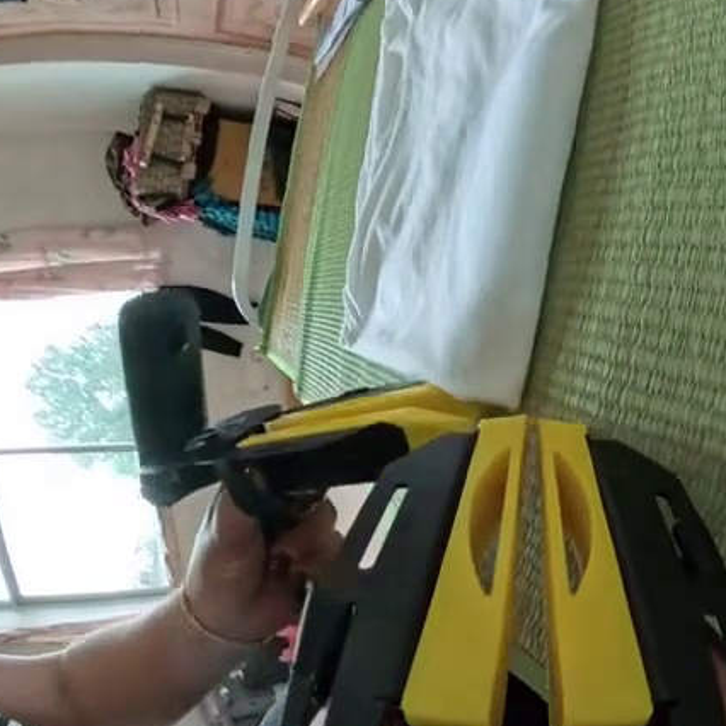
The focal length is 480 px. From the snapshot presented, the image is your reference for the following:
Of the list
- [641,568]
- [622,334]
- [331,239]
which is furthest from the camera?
[331,239]

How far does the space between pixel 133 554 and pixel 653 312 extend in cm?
404.8

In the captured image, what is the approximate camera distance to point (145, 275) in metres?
2.852

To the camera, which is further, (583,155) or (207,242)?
(207,242)

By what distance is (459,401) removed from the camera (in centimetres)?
23.4

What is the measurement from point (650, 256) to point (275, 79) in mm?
1053

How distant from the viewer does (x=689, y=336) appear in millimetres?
134

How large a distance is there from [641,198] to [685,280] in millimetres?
43

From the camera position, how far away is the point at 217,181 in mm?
2319

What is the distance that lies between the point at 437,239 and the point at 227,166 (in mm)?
2381

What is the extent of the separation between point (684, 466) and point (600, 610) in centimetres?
9.6

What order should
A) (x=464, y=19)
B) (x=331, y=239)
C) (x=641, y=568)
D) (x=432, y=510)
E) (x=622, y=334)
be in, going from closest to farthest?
(x=641, y=568), (x=432, y=510), (x=622, y=334), (x=464, y=19), (x=331, y=239)

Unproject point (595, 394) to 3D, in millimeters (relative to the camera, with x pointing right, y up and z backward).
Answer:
(91, -11, -172)

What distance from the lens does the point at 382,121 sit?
41.1 cm

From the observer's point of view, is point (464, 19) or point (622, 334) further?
point (464, 19)

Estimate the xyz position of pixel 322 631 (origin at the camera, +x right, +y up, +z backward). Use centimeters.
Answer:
(-0.9, -4.2, -7.1)

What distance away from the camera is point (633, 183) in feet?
0.543

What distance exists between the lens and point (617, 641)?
0.183 feet

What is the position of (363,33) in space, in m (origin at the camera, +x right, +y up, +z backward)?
(-0.033, 0.475, -0.628)

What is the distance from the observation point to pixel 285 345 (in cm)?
84.0

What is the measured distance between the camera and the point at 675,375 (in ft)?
0.449

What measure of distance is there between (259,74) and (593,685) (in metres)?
2.374

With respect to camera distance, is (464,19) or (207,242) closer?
(464,19)
